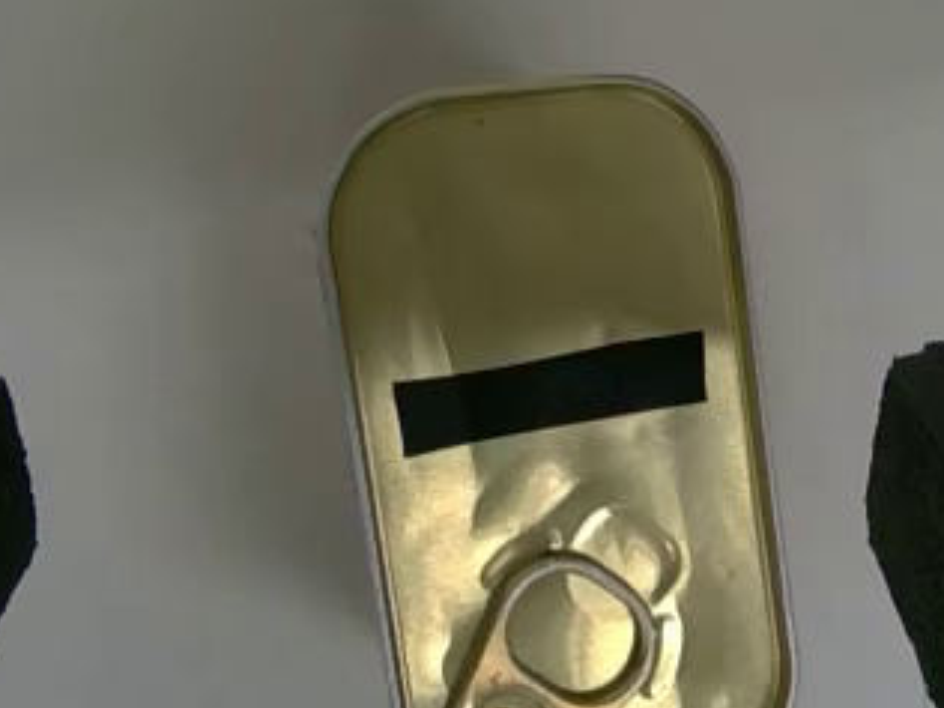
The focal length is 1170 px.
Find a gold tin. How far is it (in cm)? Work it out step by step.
Location: (536, 255)
Opposite edges: (364, 481), (761, 432)
Apparent size = sqrt((761 - 364)**2 + (481 - 432)**2) = 400 px
True size ~ 5.3 cm
Distance = focal length * true size / apparent size = 1170 * 5.3 / 400 = 15.5 cm
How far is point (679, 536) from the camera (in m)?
0.152
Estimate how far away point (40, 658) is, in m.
0.185
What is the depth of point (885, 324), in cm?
21.6
